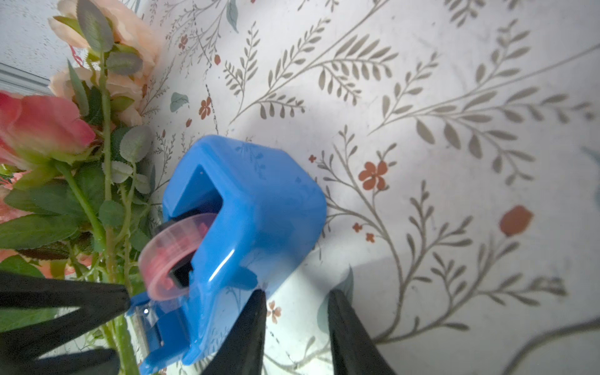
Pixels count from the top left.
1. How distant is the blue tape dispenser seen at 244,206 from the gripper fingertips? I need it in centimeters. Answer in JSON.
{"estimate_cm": 5.4}
